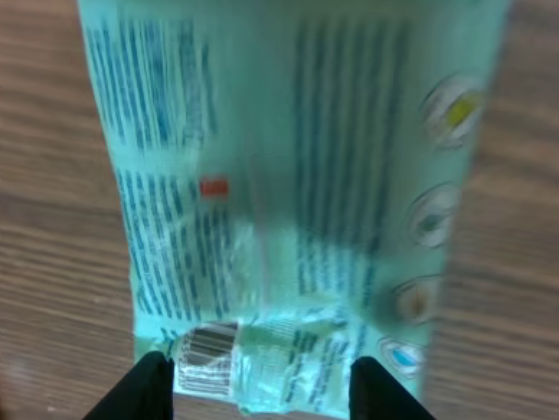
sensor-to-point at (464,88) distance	10.3 centimeters
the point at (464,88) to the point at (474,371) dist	8.1 centimeters
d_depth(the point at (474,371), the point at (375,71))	3.4 centimeters
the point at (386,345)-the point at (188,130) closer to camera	the point at (188,130)
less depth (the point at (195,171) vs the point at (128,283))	the point at (195,171)
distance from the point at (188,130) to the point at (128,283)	5.7 centimeters
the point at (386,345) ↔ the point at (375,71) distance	7.5 centimeters
